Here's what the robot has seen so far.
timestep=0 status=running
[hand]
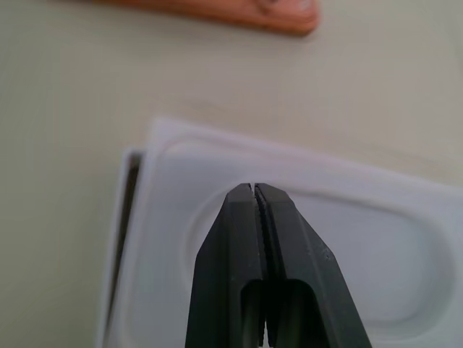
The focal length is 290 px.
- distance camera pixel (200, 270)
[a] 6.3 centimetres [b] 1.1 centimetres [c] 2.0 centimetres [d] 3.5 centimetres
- a
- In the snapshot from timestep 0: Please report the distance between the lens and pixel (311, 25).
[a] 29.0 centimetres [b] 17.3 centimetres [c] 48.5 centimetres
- b
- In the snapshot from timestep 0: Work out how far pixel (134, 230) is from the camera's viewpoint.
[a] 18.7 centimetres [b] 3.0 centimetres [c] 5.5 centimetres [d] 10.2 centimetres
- d
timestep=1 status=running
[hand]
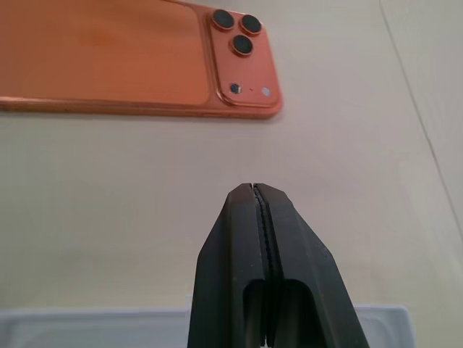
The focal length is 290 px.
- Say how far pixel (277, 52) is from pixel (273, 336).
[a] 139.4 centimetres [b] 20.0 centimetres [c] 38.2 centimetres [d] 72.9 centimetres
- b
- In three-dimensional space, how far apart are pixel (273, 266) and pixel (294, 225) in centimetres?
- 1.4 centimetres
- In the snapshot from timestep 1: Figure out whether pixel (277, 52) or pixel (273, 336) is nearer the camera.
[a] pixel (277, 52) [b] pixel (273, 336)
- b
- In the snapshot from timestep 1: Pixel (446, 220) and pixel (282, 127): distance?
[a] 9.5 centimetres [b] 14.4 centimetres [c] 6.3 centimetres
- b
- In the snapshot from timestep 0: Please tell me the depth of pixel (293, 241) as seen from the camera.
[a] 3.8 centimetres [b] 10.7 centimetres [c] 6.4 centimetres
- c
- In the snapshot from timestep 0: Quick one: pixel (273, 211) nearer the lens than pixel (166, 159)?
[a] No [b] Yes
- b
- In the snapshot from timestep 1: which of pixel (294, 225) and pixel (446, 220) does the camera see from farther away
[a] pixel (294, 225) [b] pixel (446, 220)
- b
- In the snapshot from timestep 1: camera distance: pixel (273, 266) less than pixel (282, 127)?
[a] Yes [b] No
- a
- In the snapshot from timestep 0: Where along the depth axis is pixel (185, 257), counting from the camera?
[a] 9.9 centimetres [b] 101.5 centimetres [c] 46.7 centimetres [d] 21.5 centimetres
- a
